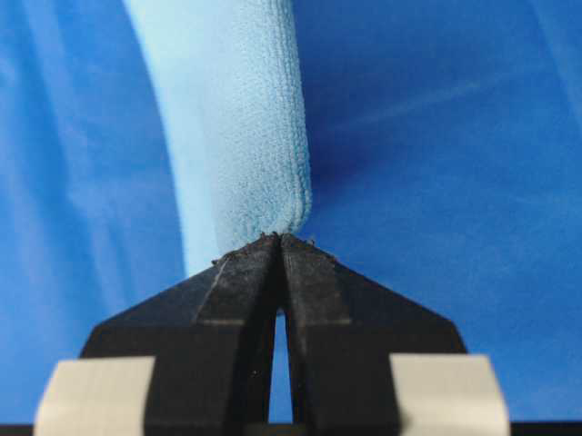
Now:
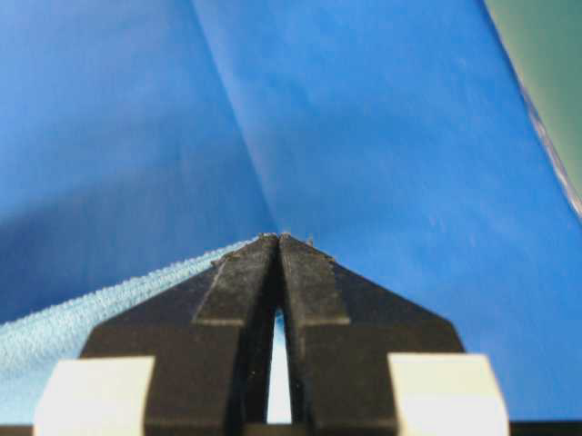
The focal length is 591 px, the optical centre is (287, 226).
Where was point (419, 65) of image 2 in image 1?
out of view
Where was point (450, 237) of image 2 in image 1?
out of view
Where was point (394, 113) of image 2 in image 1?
out of view
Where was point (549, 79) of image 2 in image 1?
out of view
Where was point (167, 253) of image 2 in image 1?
[456, 13]
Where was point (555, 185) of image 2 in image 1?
out of view
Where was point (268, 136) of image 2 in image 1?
out of view
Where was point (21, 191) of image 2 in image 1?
out of view
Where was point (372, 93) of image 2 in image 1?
out of view
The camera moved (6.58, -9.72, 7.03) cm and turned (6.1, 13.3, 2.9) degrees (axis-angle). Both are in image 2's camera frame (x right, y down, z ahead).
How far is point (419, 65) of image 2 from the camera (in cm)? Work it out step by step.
Same point in image 1: out of view, so can't triangulate
Estimated depth ≈ 30.8 cm
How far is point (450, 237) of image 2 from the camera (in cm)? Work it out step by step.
Same point in image 1: out of view, so can't triangulate
Estimated depth ≈ 28.6 cm
